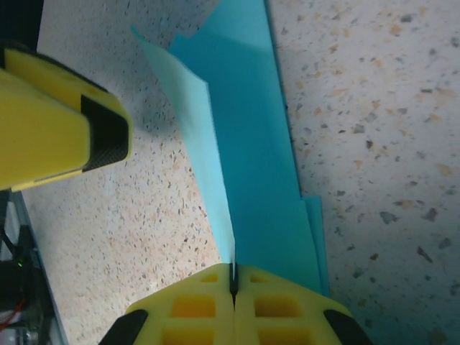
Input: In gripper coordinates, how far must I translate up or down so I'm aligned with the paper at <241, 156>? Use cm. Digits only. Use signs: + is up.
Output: 2.8
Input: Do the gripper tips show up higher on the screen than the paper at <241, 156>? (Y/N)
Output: N
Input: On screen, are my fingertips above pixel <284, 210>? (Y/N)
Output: N
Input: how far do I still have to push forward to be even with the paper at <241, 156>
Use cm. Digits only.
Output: 3.8
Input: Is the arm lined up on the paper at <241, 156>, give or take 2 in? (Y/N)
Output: Y
